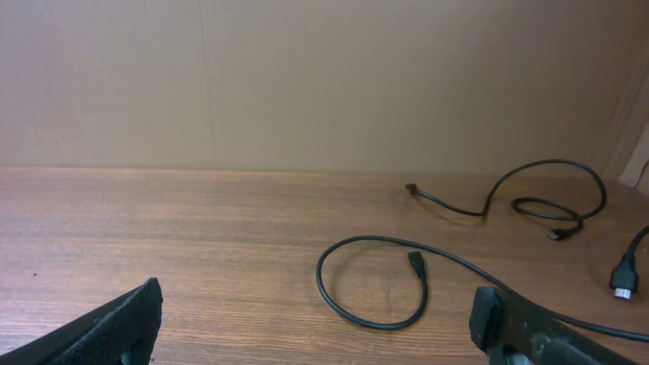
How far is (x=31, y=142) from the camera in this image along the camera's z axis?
63.9 cm

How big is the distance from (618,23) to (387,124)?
38.2 cm

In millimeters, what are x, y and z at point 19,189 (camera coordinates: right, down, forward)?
(-525, 13, 567)

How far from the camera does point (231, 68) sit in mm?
564

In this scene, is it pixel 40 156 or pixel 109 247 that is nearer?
pixel 109 247

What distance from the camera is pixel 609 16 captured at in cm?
50.8

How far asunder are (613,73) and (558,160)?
16.2 cm

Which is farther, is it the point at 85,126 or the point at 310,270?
the point at 85,126

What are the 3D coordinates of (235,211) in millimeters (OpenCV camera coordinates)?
(-131, 46, 503)

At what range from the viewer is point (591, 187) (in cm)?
58.8

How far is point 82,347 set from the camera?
64mm

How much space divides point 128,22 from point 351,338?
22.99 inches

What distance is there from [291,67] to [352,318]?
0.415 m

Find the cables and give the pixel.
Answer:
[416, 263]

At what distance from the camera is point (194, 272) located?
14.93 inches

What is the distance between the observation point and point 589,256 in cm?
41.2

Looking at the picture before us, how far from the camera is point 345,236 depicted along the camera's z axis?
0.447 meters

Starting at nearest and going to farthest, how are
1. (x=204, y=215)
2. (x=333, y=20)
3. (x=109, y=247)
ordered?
1. (x=109, y=247)
2. (x=204, y=215)
3. (x=333, y=20)
